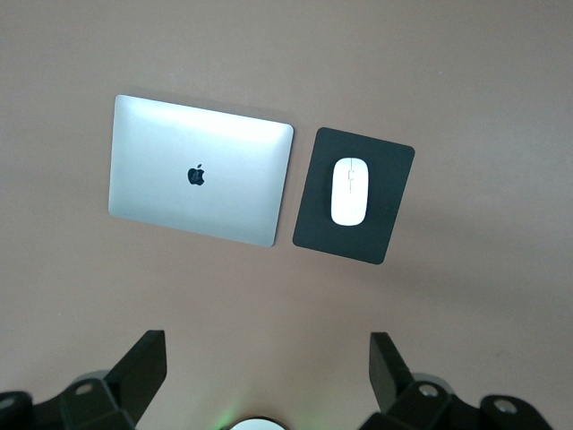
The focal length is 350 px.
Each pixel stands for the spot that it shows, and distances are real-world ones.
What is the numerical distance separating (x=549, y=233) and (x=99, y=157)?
2.579ft

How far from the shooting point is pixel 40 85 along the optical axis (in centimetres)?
58.8

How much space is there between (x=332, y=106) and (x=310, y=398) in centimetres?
55.0

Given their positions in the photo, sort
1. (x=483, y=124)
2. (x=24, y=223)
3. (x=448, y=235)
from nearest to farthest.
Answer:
(x=483, y=124) → (x=448, y=235) → (x=24, y=223)

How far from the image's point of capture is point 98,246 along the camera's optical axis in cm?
64.3

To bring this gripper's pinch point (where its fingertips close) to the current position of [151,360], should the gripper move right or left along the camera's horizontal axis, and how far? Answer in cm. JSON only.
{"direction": "left", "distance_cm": 4.4}

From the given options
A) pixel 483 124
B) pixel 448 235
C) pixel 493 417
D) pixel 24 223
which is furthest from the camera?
pixel 24 223

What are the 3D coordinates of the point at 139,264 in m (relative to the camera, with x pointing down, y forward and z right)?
(0.086, 0.645, -0.280)

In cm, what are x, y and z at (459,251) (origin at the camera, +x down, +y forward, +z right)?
(5.6, 59.9, 29.6)

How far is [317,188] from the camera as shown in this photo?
23.36 inches

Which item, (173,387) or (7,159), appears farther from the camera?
(173,387)

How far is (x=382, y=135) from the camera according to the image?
1.865 feet

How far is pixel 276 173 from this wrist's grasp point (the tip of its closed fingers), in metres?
0.440

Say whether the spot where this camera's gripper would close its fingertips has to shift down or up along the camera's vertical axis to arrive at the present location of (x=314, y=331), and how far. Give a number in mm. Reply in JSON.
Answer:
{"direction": "down", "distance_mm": 148}

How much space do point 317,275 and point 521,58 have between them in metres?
0.475

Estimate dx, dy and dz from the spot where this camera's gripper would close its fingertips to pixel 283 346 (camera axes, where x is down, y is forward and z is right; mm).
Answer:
(180, 496, -1)

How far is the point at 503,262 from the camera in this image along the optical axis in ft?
1.963

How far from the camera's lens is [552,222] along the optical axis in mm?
578

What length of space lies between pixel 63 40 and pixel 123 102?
0.139 m

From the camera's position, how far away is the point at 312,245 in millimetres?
615

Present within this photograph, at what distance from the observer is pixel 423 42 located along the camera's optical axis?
21.05 inches

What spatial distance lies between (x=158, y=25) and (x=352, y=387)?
0.730 meters

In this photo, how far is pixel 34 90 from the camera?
591 mm

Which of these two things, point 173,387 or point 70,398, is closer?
point 70,398

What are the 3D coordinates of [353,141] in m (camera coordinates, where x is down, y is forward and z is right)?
(-0.128, 0.573, 0.106)

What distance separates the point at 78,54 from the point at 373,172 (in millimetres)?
531
